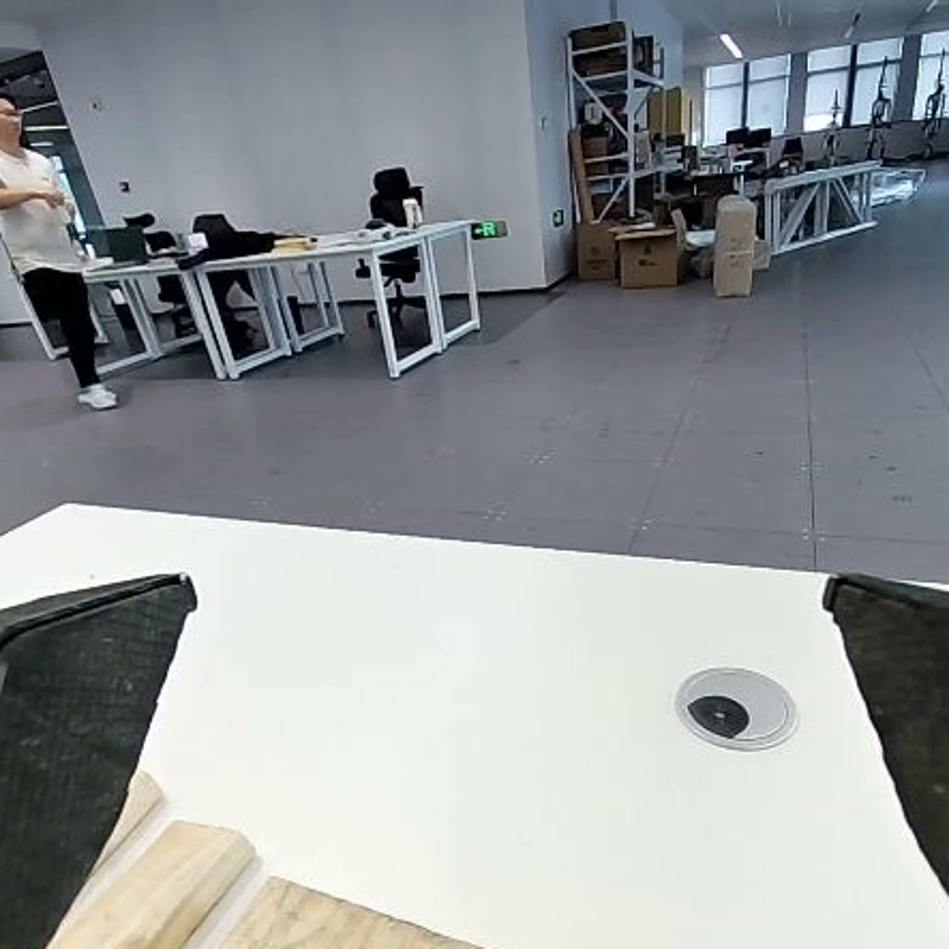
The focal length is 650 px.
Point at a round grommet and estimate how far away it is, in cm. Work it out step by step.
Pixel: (735, 710)
Endpoints: (678, 709), (795, 709)
Apparent size = 795 - 678 = 117 px
Physical size ≈ 5.6 cm
Depth = focal length · physical size / apparent size = 650 · 5.6 / 117 = 31.1 cm
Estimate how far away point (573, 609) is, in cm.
41.6
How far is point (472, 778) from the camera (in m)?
0.316
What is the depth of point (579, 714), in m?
0.340
